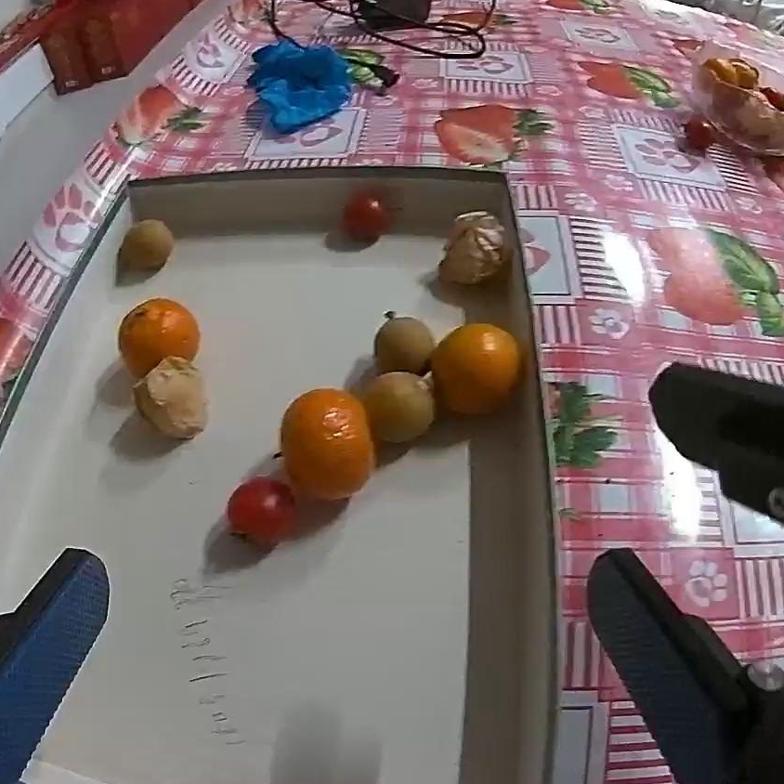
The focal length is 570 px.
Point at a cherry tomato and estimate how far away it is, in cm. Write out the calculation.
Location: (264, 505)
Endpoints: (229, 499), (294, 521)
Size in pixels = sqrt((294 - 229)**2 + (521 - 499)**2) = 69 px
Actual size ~ 2.3 cm
Depth = focal length * actual size / size in pixels = 570 * 2.3 / 69 = 19.0 cm
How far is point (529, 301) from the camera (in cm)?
21.7
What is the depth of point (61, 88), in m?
1.789
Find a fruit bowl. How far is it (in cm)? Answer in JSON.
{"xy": [738, 111], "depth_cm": 30.2}
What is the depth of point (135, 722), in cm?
16.0
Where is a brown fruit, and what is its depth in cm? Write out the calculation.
Location: (403, 342)
Endpoints: (375, 340), (431, 353)
Size in pixels = sqrt((431 - 375)**2 + (353 - 340)**2) = 57 px
Actual size ~ 2.2 cm
Depth = focal length * actual size / size in pixels = 570 * 2.2 / 57 = 22.0 cm
